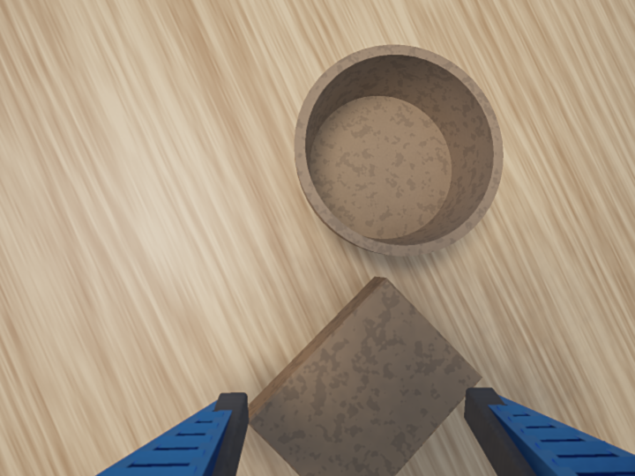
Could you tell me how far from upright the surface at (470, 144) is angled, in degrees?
10 deg
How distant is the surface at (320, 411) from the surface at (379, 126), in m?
0.098 m
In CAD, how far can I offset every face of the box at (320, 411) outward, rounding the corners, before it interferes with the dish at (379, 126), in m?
0.008 m
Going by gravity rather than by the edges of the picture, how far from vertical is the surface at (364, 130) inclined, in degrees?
90 deg
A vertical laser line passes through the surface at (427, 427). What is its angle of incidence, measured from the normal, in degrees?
0 deg
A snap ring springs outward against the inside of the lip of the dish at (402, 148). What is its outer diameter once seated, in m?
0.059 m
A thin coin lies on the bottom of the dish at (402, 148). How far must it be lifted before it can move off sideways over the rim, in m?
0.022 m
